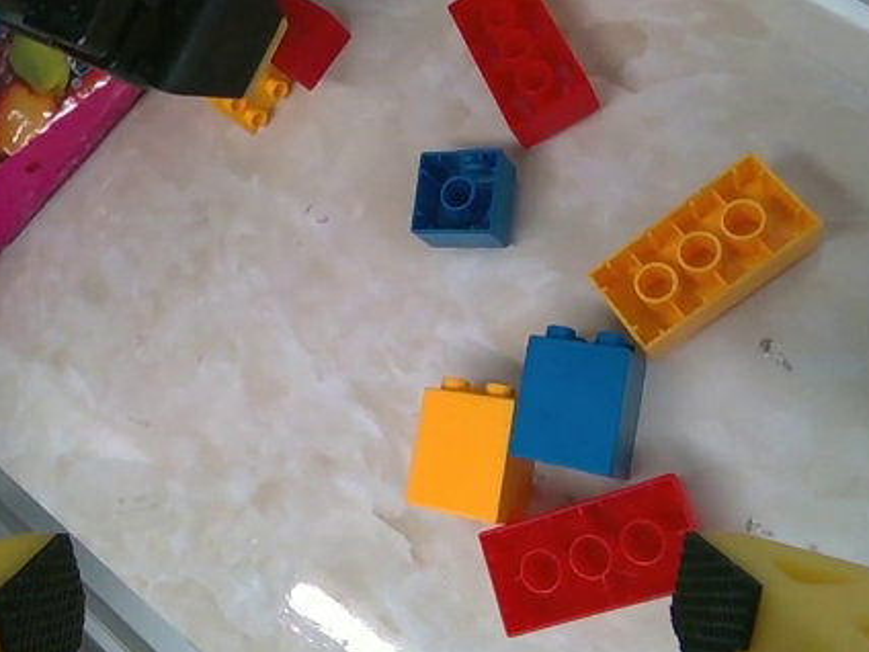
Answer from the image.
Prompt: Which has less clearance from the photo's top edge, the yellow lego at (747,228) or the red lego at (601,556)?
A. the red lego
B. the yellow lego
Response: B

Prompt: Hauling the yellow lego at (747,228) over to the red lego at (601,556), which side of the yellow lego at (747,228) is the trailing side, left or right?
A. left
B. right
Response: B

Prompt: Turn the image a quarter turn counterclockwise. Which of the blue lego at (583,388) or the yellow lego at (747,228) would then be further left?
A. the blue lego
B. the yellow lego
Response: B

Prompt: Leave the rightmost of the two items and take the other. Which one gets taken, the yellow lego at (747,228) or the blue lego at (583,388)?
A. the blue lego
B. the yellow lego
Response: A

Prompt: Which vertical rule-of-thirds line is the blue lego at (583,388) nearer to: right or left?
A. left
B. right
Response: B

